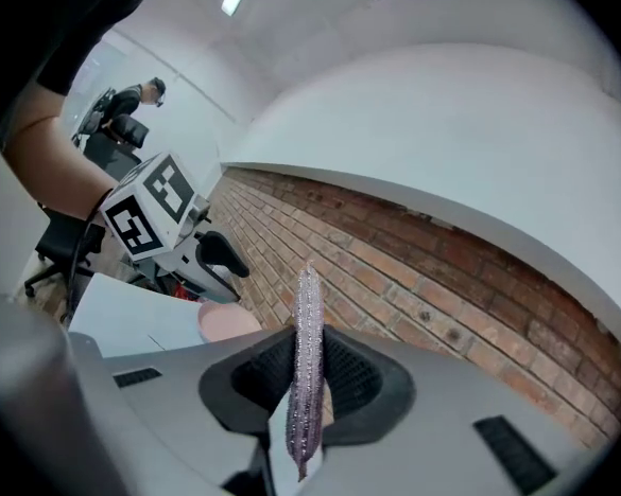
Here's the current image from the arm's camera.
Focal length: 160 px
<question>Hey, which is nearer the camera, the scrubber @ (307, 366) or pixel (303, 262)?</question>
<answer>the scrubber @ (307, 366)</answer>
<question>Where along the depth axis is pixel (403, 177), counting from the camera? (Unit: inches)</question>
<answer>13.8 inches</answer>
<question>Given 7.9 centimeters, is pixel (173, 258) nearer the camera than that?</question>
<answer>no</answer>
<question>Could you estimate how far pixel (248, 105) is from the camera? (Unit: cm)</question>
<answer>210.6 centimeters</answer>
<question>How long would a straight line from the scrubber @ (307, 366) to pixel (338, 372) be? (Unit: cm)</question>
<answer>2.0 centimeters</answer>
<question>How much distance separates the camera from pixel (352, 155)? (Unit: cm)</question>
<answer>48.8 centimeters</answer>
